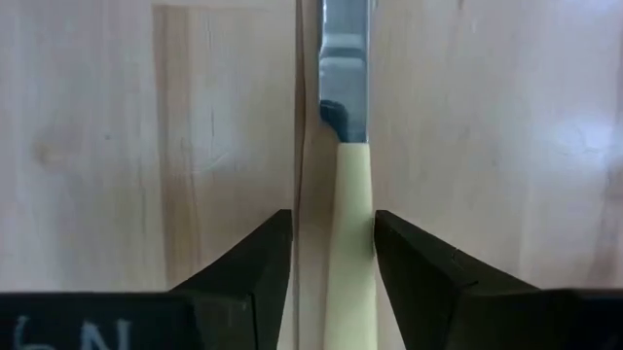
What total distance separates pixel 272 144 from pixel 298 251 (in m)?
0.039

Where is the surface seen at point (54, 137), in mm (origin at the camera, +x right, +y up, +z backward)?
(-80, 11, -99)

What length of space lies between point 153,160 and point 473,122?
0.113 metres

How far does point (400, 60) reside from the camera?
110 millimetres

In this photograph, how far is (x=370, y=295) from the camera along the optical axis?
0.113 m

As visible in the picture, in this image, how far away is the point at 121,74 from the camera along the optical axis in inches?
3.91

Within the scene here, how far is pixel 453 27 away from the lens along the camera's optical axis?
0.111m

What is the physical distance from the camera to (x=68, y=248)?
0.104 metres

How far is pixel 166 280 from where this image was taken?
0.360 ft

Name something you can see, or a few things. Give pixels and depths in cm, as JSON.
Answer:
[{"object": "handle", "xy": [354, 224], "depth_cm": 10.9}]

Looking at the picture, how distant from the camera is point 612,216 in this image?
129mm

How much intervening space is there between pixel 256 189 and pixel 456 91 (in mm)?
79

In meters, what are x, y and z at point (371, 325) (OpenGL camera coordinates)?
(0.023, -0.055, -0.115)

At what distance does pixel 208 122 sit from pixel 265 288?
0.201 ft

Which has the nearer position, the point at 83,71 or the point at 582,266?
the point at 83,71

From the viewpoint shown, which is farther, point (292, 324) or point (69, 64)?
point (292, 324)

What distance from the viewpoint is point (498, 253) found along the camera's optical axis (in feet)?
0.409
